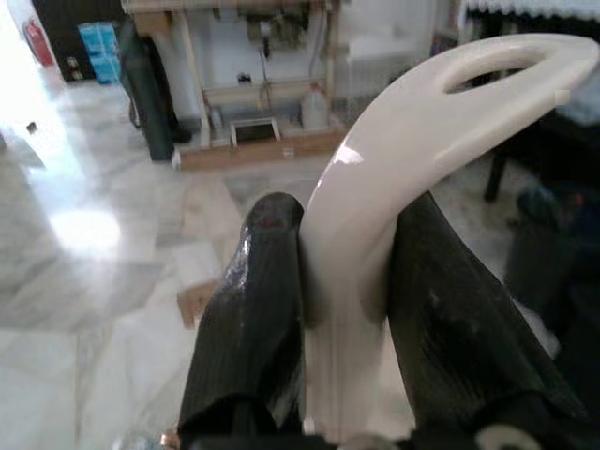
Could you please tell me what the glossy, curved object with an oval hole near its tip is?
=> It looks like the cream plastic handle of some tool or utensil, with a hanging hole at its end.
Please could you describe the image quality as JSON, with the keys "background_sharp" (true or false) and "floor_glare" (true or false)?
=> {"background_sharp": false, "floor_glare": true}
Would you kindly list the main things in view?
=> Black gripper fingers, a curved cream handle, marble-look floor, a wooden-framed stand, a blue box, a dark green bag-like object
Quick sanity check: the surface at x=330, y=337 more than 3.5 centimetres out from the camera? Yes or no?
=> Yes.
